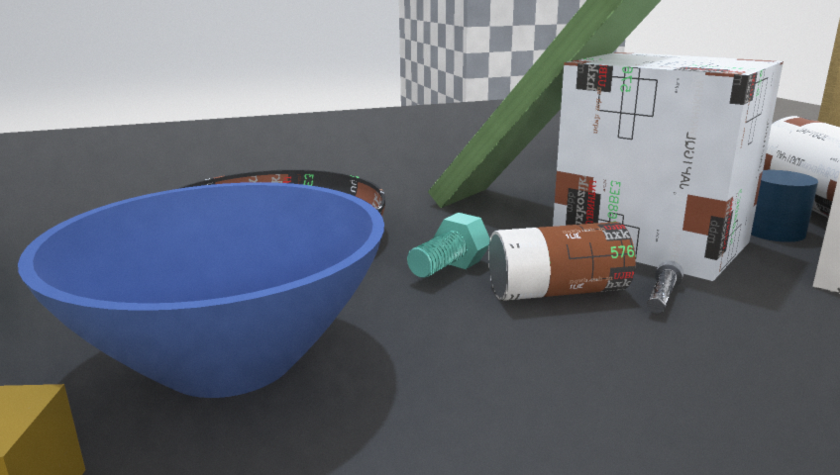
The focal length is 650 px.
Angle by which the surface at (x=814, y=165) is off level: 71°
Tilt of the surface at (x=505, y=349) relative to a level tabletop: 0°
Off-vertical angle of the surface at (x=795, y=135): 50°
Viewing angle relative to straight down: 69°
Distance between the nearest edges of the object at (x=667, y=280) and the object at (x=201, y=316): 5.0 inches
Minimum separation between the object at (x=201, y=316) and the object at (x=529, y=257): 2.5 inches
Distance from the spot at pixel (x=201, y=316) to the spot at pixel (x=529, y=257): 6.0 inches
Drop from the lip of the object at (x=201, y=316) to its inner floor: 2.1 inches
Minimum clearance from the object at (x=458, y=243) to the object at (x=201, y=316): 1.9 inches
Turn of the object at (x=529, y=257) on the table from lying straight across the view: 10°
